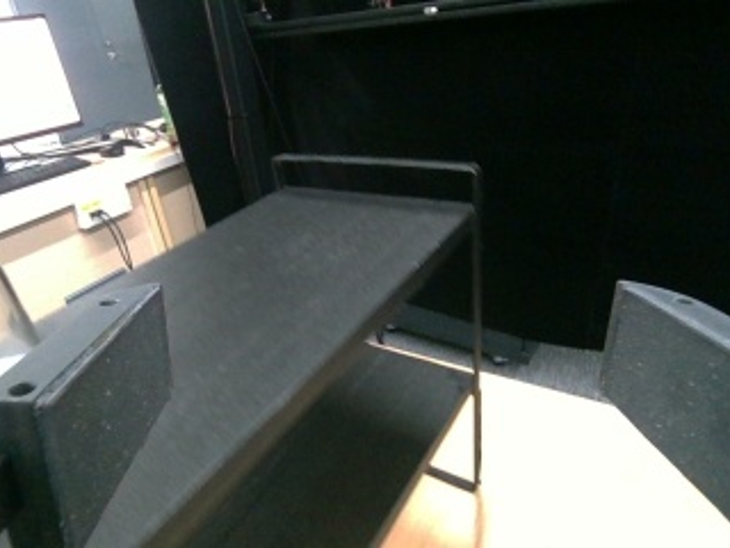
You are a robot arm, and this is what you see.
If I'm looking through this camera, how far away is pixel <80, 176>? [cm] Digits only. 148.0
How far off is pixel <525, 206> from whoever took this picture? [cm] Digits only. 128.7
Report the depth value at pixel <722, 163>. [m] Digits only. 1.061
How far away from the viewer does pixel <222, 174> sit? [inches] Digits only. 59.0
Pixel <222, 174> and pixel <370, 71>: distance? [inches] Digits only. 21.2
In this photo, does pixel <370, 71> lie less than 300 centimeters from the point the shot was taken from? yep
